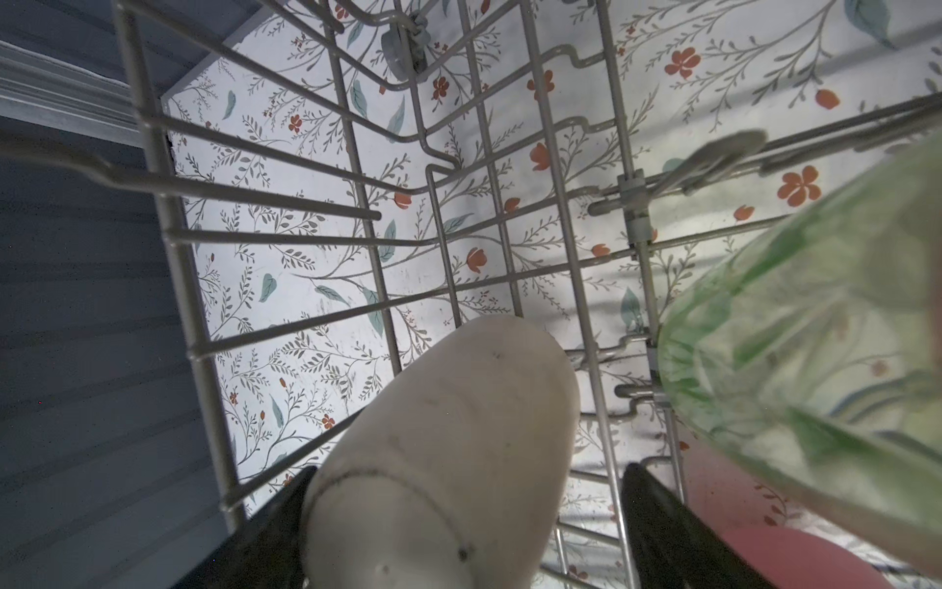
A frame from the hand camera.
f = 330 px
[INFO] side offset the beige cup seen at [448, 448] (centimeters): left: 0.5
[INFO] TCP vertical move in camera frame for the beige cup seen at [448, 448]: up
